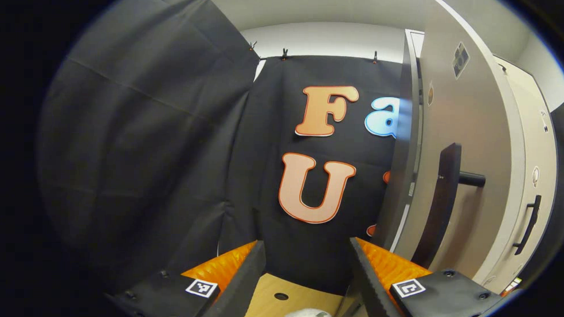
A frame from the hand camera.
Question: How far does the surface at 162,132 sit from the surface at 258,166 in centimetres?
Answer: 50.1 centimetres

Question: From this vantage point, how far off is the surface at 162,132 in centimetres?
Answer: 54.9 centimetres

Question: Estimate the camera's range to the surface at 269,36. (in centimetres)
Answer: 113.1 centimetres

Question: What's the spatial distance between the surface at 376,261 and the surface at 159,173 in centimetres?
Answer: 69.0 centimetres

Question: Quick one: depth of the surface at 205,199 in centimetres?
Answer: 78.4 centimetres

Question: the depth at the surface at 159,173 in centimetres?
Answer: 56.0 centimetres

Question: Which is closer: the surface at 258,166, the surface at 376,261?
Answer: the surface at 376,261

